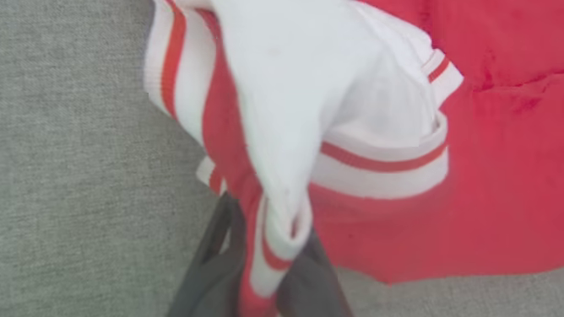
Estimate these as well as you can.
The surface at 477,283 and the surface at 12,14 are 24 cm apart.
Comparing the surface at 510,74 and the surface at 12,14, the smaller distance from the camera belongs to the surface at 12,14.
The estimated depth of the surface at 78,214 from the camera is 15 cm.
